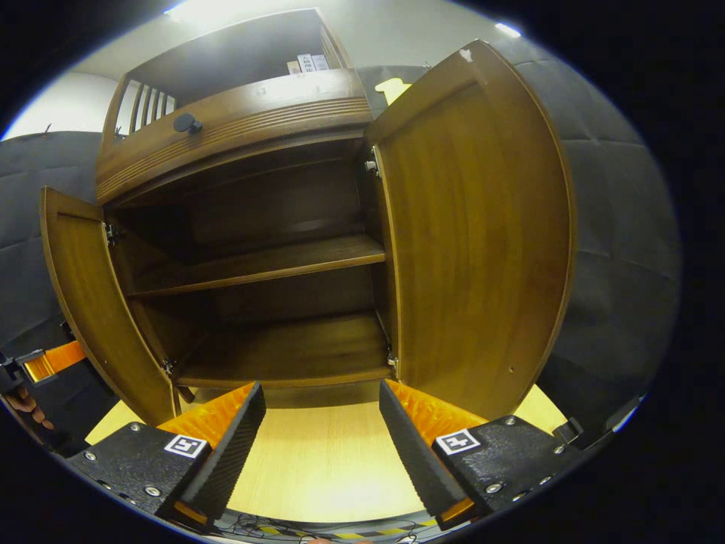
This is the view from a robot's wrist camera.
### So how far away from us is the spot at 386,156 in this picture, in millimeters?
Around 290 millimeters.

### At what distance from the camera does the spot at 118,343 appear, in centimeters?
Estimated at 28.0 centimeters.

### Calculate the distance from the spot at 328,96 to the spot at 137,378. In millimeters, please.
724 millimeters or so.

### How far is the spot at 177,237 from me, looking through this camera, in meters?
Close to 0.549 meters.

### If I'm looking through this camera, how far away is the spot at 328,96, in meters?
0.274 meters.

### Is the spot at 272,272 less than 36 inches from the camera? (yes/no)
yes

